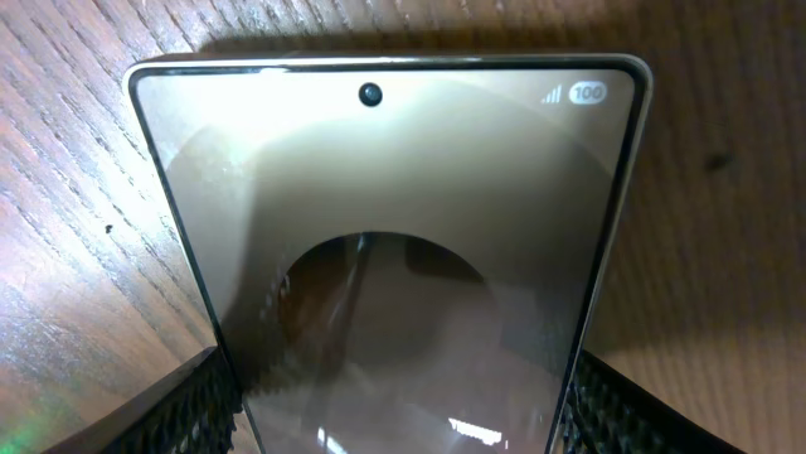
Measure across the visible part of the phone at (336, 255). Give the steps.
Real size: about 7.8 cm
Endpoints: (187, 257), (607, 253)
Size in pixels = sqrt((607 - 187)^2 + (257 - 253)^2) = 420 px
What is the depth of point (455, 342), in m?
0.082
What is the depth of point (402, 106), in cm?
6.2
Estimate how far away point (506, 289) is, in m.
0.076
